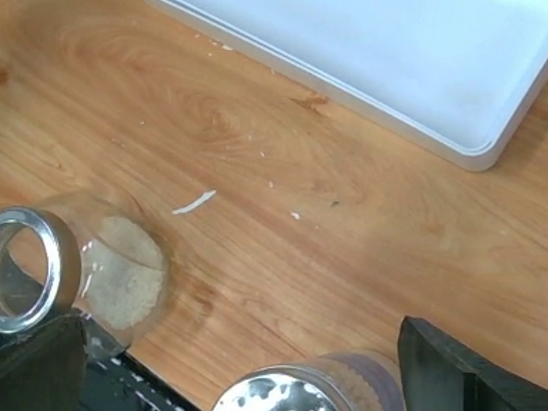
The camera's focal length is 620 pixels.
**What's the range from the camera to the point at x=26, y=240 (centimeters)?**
33.4 centimeters or so.

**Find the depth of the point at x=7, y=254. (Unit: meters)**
The camera is 0.333 meters from the point at x=7, y=254.

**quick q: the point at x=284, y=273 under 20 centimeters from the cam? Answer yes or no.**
No.

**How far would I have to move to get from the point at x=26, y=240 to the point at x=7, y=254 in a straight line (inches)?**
My estimate is 0.5 inches.

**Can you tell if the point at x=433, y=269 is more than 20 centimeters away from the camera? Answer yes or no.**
Yes.

